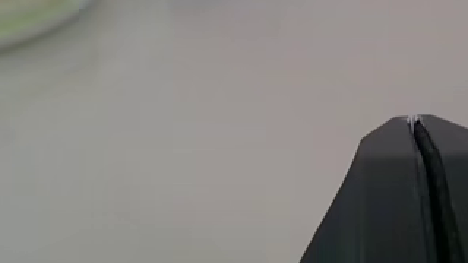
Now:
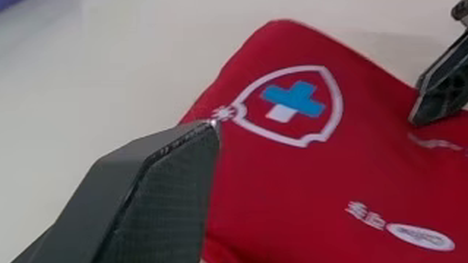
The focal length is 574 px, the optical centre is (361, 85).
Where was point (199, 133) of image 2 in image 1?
on the gripper
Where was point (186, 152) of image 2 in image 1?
on the gripper
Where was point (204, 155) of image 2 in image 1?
on the gripper
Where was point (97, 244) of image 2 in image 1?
on the gripper
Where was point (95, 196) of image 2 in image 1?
on the gripper
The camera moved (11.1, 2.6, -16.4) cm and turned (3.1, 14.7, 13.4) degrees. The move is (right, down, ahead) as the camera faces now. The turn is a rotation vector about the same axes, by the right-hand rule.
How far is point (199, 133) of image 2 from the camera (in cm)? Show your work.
Match in image 1: it moves with the camera, so can't triangulate
Estimated depth ~ 9.3 cm
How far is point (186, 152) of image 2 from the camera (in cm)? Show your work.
Match in image 1: it moves with the camera, so can't triangulate
Estimated depth ~ 8.6 cm
